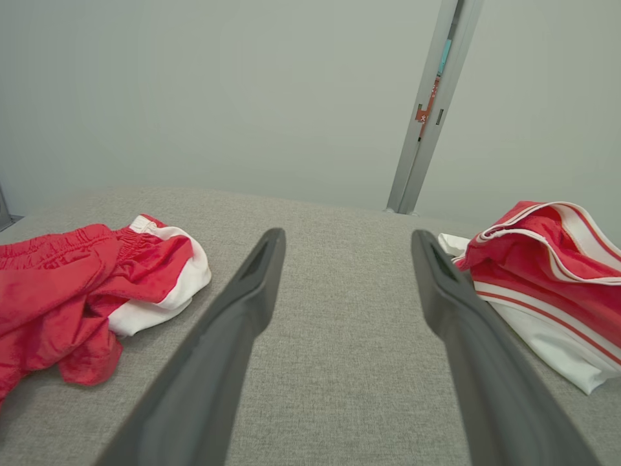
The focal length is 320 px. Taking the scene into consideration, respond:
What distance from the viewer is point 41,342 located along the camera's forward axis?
0.620 ft

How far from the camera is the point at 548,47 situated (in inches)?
23.41

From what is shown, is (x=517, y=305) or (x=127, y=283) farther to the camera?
(x=517, y=305)

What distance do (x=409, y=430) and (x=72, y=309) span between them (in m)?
0.22

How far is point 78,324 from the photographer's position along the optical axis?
19.6 cm

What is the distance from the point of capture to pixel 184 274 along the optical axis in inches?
10.06

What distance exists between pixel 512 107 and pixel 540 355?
24.01 inches

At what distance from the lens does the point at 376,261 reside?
34.5 centimetres

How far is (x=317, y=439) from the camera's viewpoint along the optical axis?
19.3cm

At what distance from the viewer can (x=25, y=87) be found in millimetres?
673

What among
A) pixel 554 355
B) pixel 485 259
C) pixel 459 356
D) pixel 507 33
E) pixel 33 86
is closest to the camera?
pixel 459 356

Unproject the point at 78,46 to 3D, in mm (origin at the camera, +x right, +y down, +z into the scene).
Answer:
(-462, -372, 629)

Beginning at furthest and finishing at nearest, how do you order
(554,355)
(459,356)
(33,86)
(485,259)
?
(33,86), (485,259), (554,355), (459,356)

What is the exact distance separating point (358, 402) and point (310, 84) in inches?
24.04

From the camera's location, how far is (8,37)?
0.62 meters

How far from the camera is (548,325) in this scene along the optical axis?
25.6cm

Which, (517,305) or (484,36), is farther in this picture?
(484,36)

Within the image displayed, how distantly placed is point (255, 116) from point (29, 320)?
590mm

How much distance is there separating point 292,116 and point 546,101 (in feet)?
1.86

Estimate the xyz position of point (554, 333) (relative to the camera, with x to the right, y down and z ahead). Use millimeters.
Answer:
(206, 85, 251)

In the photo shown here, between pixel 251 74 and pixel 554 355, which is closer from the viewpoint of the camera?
pixel 554 355

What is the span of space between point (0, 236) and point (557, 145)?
3.279 ft

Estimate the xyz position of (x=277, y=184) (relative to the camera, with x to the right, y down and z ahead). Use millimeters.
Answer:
(-80, -118, 764)
